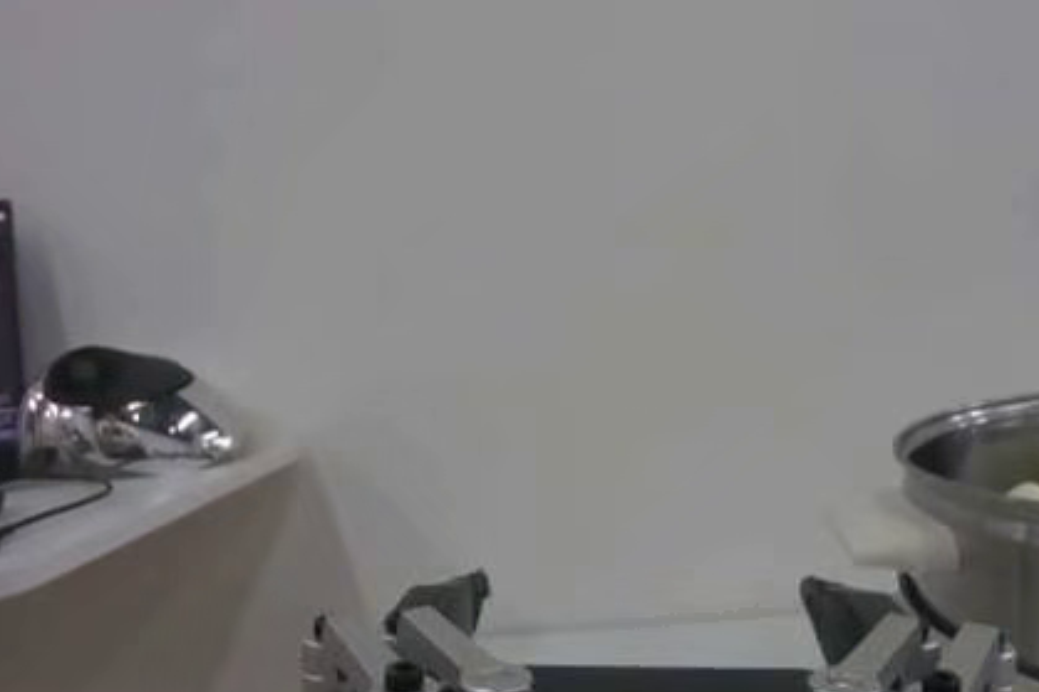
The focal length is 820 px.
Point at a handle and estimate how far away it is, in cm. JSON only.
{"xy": [893, 536], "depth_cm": 37.0}
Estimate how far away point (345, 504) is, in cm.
81.1
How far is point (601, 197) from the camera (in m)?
0.74
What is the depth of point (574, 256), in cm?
75.2
